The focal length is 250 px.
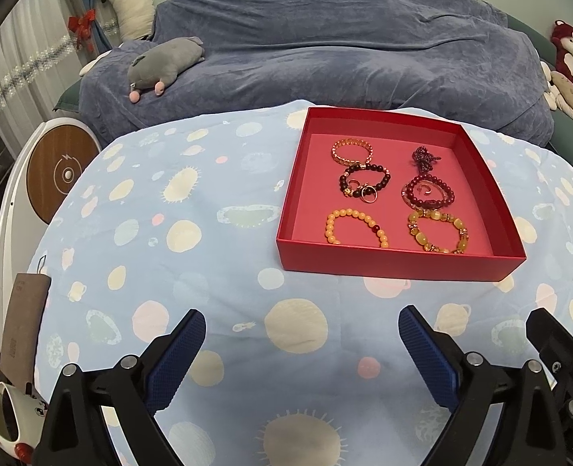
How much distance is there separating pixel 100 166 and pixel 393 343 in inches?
24.33

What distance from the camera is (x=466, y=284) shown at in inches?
7.68

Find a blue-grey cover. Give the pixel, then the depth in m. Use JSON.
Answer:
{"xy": [340, 51], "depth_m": 0.793}

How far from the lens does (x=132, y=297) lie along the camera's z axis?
231 mm

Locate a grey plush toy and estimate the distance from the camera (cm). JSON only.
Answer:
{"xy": [164, 64], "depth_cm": 74.7}

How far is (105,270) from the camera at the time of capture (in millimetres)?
258

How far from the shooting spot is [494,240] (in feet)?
0.68

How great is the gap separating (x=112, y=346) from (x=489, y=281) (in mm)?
409

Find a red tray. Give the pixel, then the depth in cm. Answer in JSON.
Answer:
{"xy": [395, 263], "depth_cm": 18.9}

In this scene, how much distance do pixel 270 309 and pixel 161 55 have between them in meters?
1.09

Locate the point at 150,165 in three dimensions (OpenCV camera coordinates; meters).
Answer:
(-0.241, -0.119, 0.378)

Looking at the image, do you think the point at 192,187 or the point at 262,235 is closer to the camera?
the point at 262,235

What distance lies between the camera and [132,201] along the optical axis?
0.33 metres

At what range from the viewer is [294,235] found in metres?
0.25

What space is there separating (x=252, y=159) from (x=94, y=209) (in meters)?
0.29

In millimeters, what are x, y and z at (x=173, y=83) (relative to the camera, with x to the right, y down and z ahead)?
(-478, -619, 807)

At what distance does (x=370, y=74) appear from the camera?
684 millimetres

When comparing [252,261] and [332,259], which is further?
[252,261]

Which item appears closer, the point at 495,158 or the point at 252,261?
the point at 252,261

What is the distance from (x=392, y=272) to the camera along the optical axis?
7.96 inches
